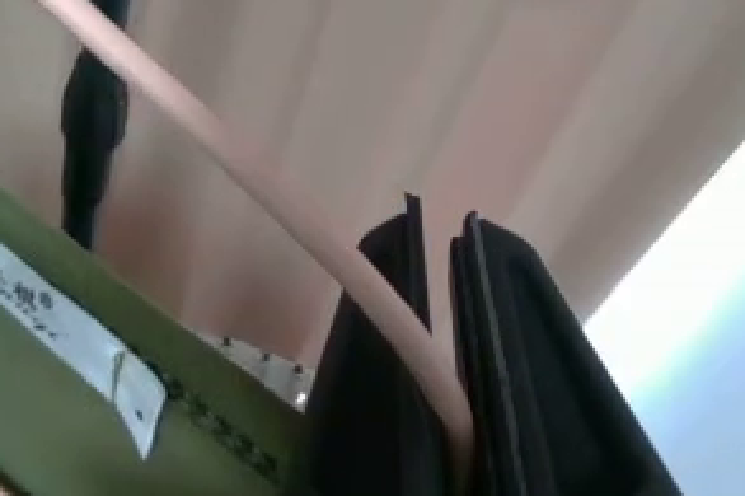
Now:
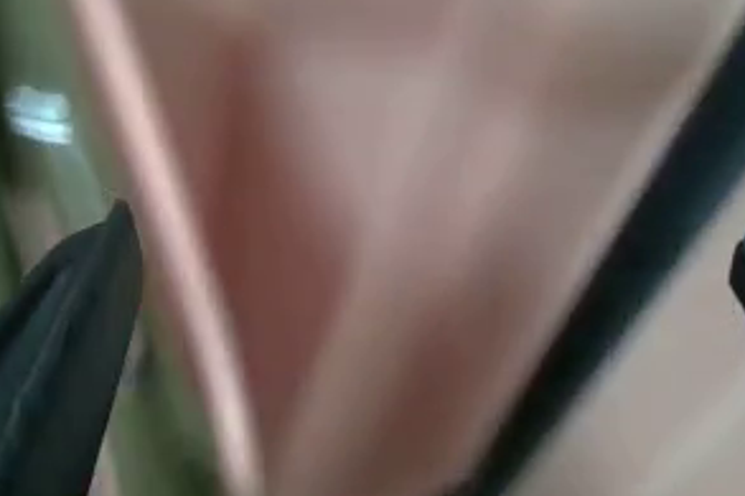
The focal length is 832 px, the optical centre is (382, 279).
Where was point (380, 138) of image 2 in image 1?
out of view
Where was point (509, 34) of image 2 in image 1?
out of view
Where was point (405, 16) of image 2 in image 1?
out of view
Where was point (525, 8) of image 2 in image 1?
out of view
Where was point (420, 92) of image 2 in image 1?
out of view
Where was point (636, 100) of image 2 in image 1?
out of view
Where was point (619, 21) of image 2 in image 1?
out of view
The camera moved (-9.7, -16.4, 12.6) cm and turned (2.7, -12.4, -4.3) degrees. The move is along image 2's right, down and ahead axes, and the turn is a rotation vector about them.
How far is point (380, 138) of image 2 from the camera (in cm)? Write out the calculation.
Match in image 1: out of view, so can't triangulate
Depth ≈ 56.1 cm
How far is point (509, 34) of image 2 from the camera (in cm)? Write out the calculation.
Match in image 1: out of view, so can't triangulate
Depth ≈ 49.5 cm
